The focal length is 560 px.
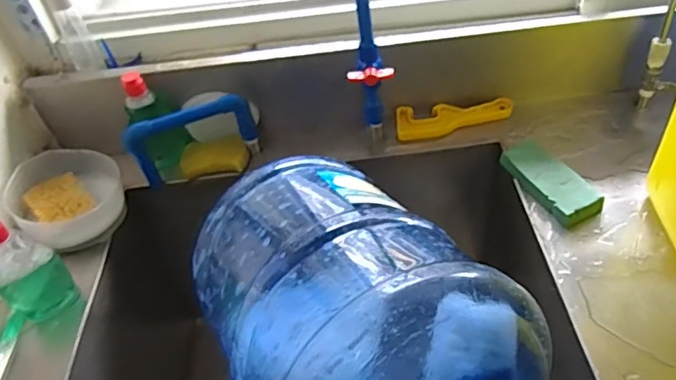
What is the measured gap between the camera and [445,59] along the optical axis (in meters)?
0.870

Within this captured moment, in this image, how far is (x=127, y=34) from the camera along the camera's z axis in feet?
2.962

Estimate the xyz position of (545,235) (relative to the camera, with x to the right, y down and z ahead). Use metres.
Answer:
(0.282, 0.062, 0.734)

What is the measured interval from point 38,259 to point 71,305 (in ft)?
0.263

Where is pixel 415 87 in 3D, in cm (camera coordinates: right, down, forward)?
(12.7, -16.8, 89.6)

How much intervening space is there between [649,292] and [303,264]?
453 mm

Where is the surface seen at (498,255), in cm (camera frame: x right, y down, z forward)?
(29.1, 11.9, 98.5)

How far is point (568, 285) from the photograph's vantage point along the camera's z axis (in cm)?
67.9

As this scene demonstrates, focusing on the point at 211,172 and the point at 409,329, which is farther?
the point at 211,172

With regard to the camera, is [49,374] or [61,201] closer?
[49,374]

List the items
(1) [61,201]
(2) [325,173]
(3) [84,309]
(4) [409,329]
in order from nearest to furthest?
(4) [409,329] → (2) [325,173] → (3) [84,309] → (1) [61,201]

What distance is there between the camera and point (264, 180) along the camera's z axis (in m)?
0.651

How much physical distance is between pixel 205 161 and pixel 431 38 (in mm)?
400

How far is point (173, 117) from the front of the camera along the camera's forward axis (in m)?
0.832

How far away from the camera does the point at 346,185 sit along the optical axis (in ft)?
1.987

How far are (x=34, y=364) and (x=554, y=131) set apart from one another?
78.9cm

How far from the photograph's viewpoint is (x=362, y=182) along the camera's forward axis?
630 millimetres

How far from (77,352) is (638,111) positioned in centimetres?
88.7

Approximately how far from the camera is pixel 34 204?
81.6 cm

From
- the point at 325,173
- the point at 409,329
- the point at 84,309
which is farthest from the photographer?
the point at 84,309

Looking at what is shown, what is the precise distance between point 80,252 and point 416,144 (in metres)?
0.505

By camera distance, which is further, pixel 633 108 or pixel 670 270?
pixel 633 108

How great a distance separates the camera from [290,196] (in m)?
0.595
